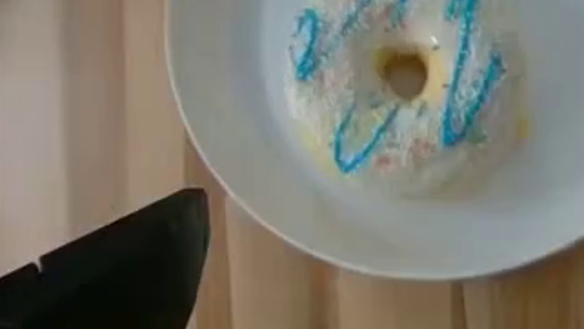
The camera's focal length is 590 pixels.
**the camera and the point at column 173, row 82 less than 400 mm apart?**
yes

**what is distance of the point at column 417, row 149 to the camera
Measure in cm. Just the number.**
18.3

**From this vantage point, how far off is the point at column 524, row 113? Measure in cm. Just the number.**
19.1

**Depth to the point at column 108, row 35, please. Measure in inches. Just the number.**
10.4

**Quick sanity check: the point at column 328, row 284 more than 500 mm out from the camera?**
no

